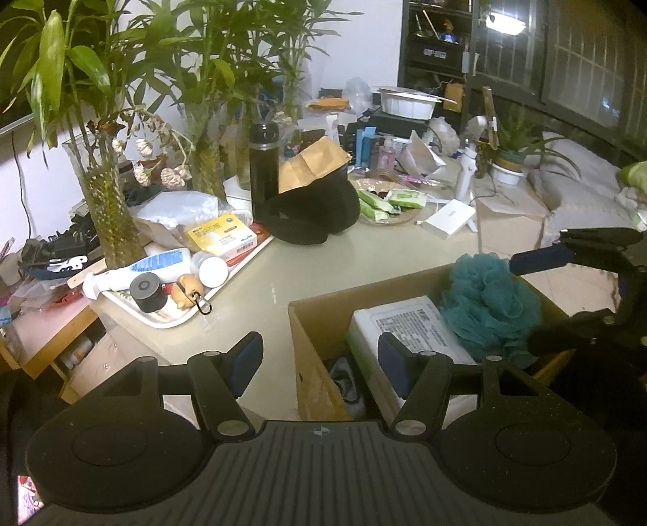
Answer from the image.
Which has the larger distance to the camera, the smooth pale table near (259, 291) or the flat white pack? Answer in a sentence. Answer: The smooth pale table is the more distant one.
Q: distance between the black neck pillow near (320, 211) and the tall black flask near (264, 166) (centimetres)? Tell me briefly. Answer: About 14.5 centimetres, straight-line.
Measured side to side, is the tall black flask larger than 8.4 centimetres? Answer: No.
How far does the camera sit from the tall black flask (centimetres)? Answer in a sentence. Answer: It's about 56.8 centimetres away.
